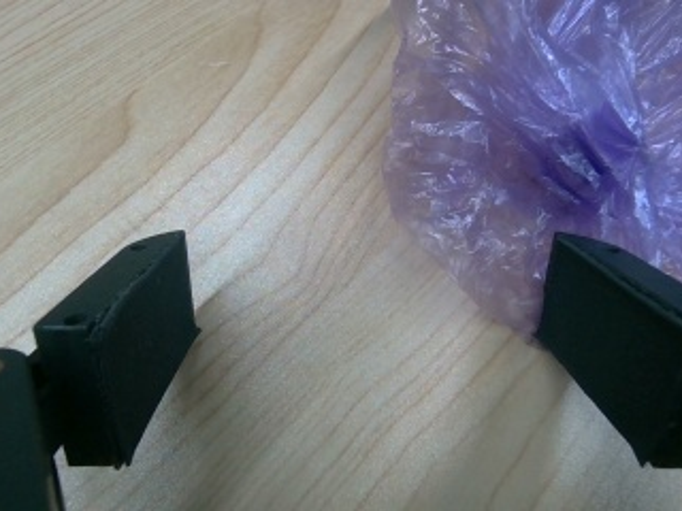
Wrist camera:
Q1. Along the viewing direction, how far away is the bag at (582, 137), in centimetres? Use a full sentence.
A1. Along the camera's viewing axis, the bag at (582, 137) is 10.7 centimetres out.

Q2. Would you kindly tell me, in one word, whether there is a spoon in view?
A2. No

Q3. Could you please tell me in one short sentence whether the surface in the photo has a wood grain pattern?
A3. Yes, the surface has a wood grain pattern.

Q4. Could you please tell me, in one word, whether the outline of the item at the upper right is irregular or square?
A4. Irregular

